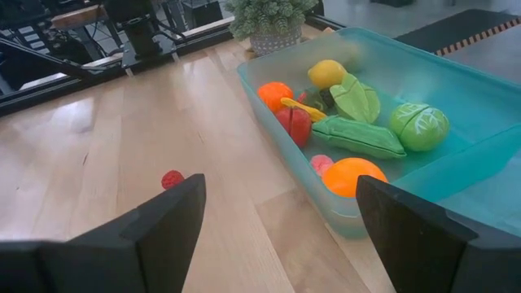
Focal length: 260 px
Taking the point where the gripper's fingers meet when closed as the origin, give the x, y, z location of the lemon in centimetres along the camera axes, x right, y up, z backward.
[8.1, 11.5, -24.8]
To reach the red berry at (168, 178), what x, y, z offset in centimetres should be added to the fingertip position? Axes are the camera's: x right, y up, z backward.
[-10.9, -1.8, -17.7]
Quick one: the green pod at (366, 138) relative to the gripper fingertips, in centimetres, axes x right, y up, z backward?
[9.7, 2.4, -15.5]
